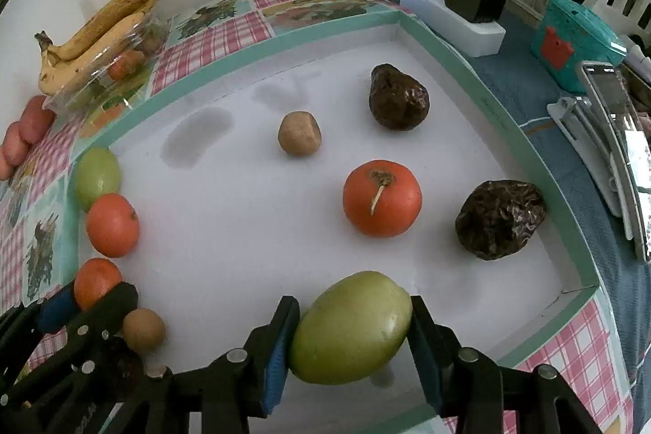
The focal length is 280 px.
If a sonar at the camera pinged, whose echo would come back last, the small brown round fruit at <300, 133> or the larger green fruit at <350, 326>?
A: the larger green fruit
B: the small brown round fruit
B
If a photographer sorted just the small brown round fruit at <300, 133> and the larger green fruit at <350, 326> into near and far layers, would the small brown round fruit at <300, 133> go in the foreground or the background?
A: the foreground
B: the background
B
